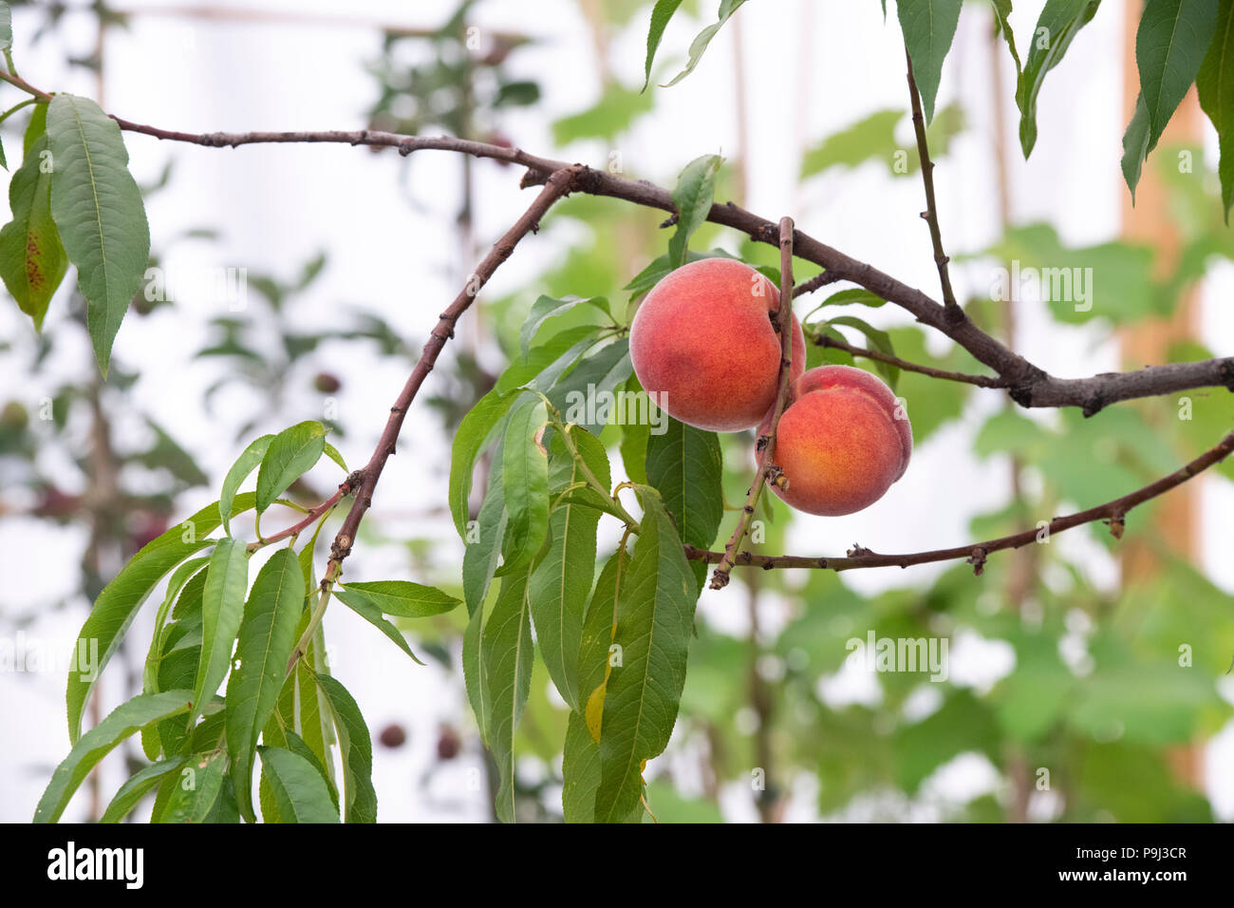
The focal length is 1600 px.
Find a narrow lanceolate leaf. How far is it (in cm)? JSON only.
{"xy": [645, 660], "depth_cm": 59.7}
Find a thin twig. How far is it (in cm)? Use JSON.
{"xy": [418, 378], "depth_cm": 55.8}
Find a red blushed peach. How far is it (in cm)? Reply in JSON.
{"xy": [712, 345], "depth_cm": 62.2}
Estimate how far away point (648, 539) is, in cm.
59.9
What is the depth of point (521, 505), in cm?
54.6
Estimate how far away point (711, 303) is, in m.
0.630
